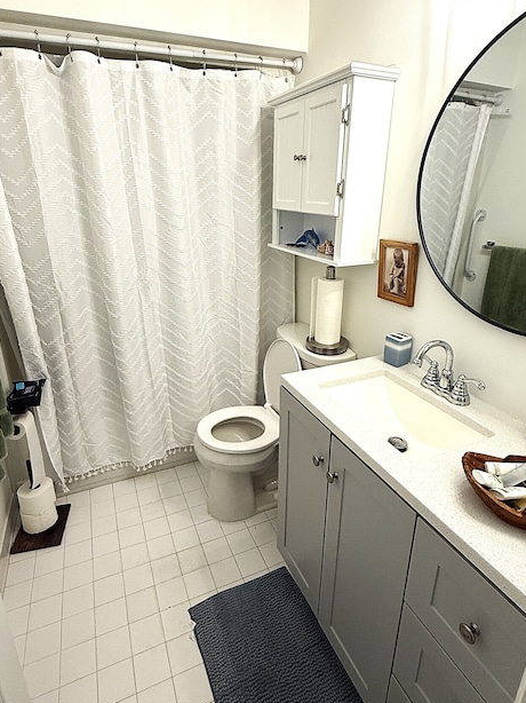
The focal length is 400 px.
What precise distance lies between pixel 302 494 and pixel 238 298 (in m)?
1.04

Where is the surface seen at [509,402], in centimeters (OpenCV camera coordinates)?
(73, 14, 121)

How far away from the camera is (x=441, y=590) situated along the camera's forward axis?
0.87 m

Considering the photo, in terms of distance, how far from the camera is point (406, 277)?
1.44 metres

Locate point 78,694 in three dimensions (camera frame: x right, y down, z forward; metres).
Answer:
(-0.59, 1.09, 1.35)

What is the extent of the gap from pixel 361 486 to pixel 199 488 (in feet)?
4.33

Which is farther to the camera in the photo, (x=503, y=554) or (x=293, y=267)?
(x=293, y=267)

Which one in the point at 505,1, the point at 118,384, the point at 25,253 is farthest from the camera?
the point at 118,384

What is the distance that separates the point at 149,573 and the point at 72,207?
1587 millimetres

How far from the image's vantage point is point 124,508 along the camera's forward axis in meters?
2.07

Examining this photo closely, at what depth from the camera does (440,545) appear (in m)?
0.85

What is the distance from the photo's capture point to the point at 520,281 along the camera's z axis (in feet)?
3.59

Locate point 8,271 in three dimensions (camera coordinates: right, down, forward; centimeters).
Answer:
(-105, -33, 160)

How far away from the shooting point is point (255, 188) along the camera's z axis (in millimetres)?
1906

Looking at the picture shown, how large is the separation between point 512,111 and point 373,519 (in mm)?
1121

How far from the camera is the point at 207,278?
6.55ft

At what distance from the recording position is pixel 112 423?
2085 millimetres

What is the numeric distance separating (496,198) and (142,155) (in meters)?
1.38

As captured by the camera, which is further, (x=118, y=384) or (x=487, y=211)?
(x=118, y=384)

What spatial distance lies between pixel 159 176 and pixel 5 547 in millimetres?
1772

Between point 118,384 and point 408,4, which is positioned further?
point 118,384

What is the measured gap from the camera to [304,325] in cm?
218

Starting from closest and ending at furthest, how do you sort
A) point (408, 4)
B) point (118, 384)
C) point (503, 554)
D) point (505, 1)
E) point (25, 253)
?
point (503, 554)
point (505, 1)
point (408, 4)
point (25, 253)
point (118, 384)
